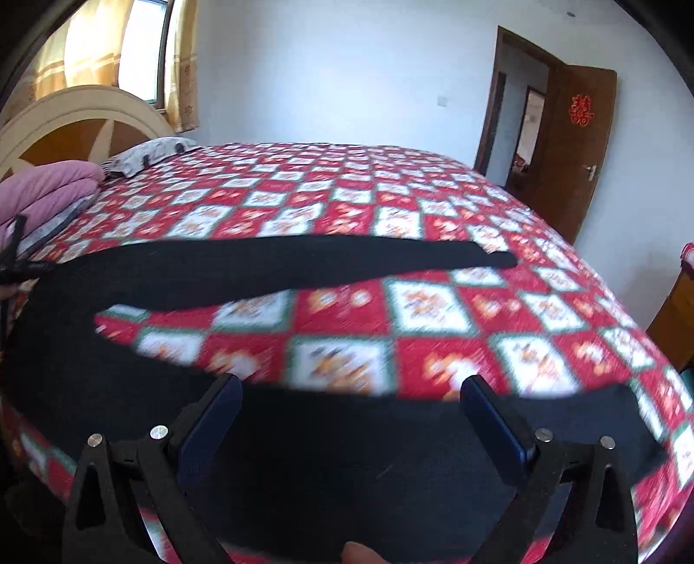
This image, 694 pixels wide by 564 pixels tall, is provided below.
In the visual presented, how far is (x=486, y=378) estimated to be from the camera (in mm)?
201

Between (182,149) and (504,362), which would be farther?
(182,149)

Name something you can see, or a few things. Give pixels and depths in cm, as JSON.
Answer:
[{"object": "bed", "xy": [347, 226], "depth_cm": 43.3}]

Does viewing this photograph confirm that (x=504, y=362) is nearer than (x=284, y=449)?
No

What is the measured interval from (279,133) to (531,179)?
2592 mm

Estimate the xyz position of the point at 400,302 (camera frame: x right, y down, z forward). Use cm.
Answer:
(5.4, 0.4, 28.4)

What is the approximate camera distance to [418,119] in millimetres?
1862

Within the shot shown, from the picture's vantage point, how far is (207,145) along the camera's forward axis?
6.009 feet

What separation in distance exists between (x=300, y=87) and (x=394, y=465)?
2412 millimetres

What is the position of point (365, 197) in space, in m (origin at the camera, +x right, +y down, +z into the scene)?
(0.034, -0.215, 0.542)

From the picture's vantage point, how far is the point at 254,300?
280mm

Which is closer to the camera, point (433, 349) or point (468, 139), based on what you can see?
point (433, 349)

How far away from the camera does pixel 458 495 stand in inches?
5.15

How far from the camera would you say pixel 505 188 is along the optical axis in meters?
3.46

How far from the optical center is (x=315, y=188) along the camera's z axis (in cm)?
60.4

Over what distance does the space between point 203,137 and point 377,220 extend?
2.17 metres

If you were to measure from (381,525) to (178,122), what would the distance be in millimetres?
2077

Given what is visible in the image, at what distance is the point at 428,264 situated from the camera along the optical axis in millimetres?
357
